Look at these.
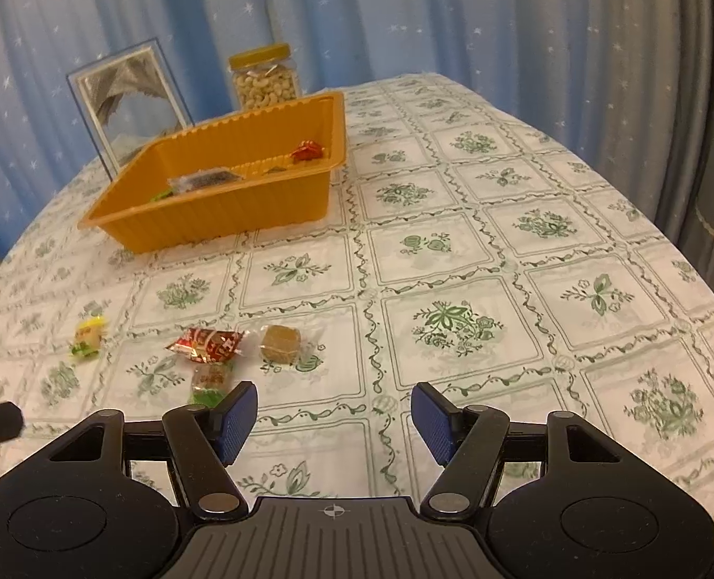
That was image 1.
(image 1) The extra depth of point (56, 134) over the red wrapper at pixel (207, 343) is 52.0 cm.
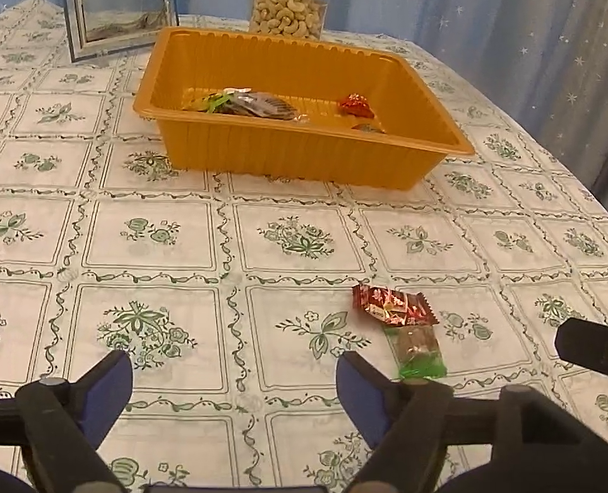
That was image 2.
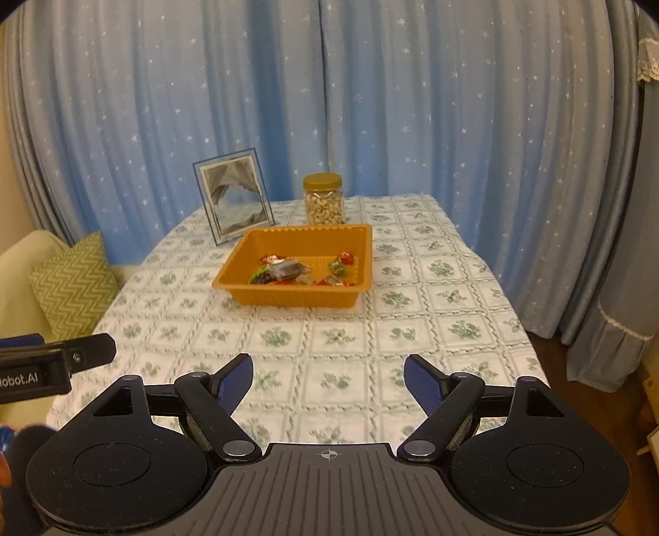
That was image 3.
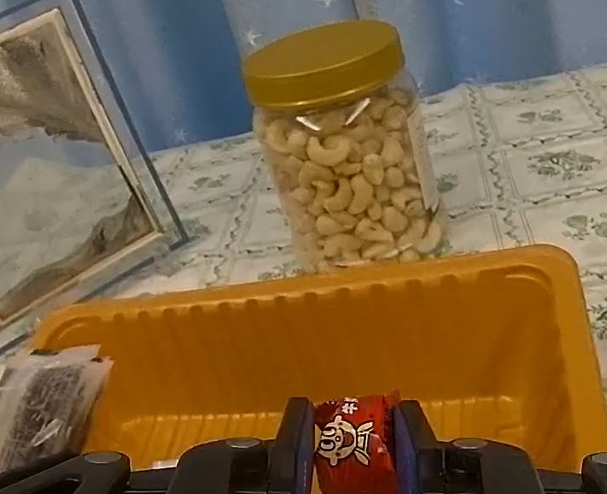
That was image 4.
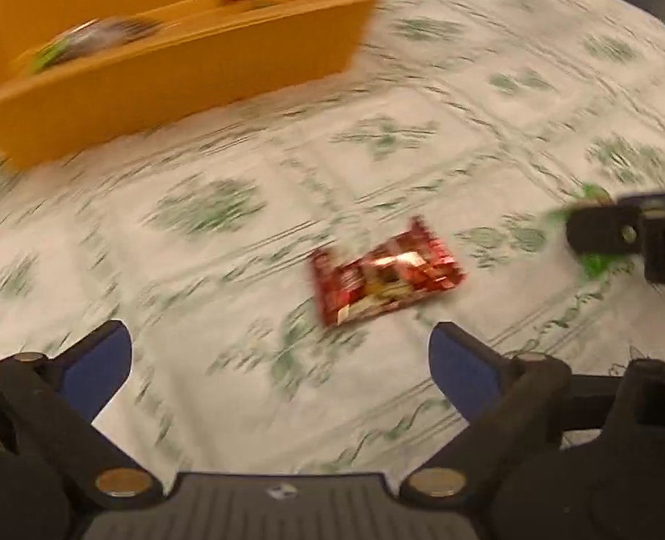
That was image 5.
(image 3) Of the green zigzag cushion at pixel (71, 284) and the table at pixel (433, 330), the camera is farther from the green zigzag cushion.
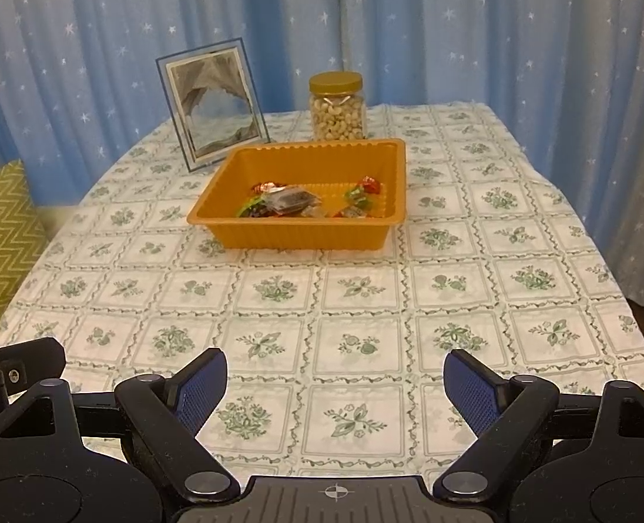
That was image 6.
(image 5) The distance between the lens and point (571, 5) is 37.4 cm.
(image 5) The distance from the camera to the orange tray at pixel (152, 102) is 25.6 cm.
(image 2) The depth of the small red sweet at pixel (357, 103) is 49.5 cm.
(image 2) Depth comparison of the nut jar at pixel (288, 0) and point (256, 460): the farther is the nut jar at pixel (288, 0).
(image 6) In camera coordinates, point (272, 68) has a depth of 100.0 cm.
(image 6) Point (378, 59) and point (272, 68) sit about 26.0 cm from each other.
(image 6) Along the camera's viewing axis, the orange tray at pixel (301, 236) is 53.9 cm out.
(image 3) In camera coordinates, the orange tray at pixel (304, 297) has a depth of 51.1 cm.
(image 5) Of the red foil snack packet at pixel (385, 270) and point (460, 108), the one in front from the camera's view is the red foil snack packet at pixel (385, 270).
